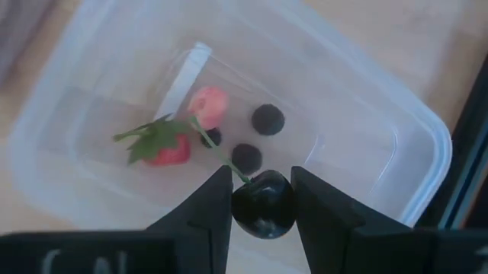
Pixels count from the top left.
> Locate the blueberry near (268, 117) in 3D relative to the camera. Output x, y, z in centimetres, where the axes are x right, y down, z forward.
(1.7, -1.4, 17.3)
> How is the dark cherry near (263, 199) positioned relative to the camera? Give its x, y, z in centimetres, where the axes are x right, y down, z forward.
(0.7, 2.2, 8.9)
